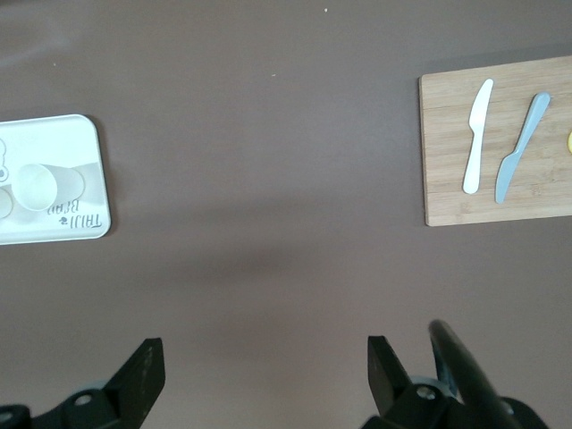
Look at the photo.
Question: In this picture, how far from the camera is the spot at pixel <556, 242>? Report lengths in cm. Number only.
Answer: 55.8

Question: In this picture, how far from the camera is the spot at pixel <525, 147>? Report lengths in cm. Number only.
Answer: 53.0

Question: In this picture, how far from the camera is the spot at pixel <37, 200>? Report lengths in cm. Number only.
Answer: 60.3

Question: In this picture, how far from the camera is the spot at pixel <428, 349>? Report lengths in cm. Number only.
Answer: 60.7

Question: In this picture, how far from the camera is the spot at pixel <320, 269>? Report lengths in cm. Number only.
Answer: 60.5

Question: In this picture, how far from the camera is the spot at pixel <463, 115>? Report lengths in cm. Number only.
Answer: 53.2

